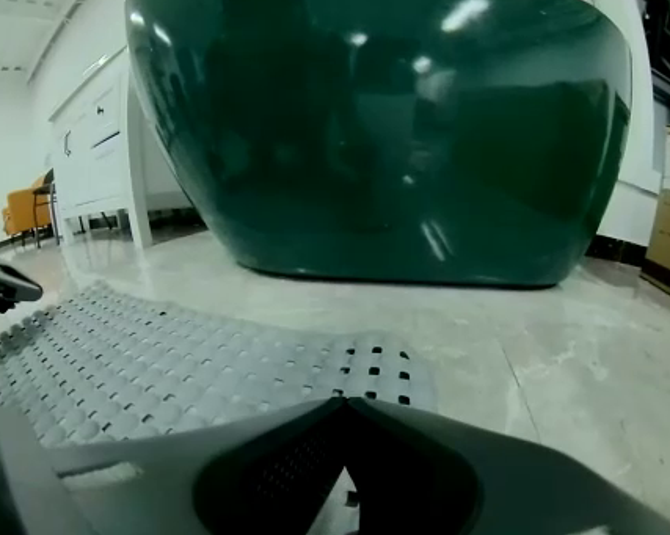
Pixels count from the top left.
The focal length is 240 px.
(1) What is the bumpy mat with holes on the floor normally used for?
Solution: Preventing slips on wet surfaces
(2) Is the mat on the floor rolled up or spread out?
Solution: Spread out
(3) How far back from the lens is the dark green freestanding bathtub at [386, 107] (cm)? Digits only.
Solution: 24.2
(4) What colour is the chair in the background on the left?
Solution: Orange
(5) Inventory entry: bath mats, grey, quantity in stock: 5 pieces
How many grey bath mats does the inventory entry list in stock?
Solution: The inventory entry lists 5 pieces in stock.
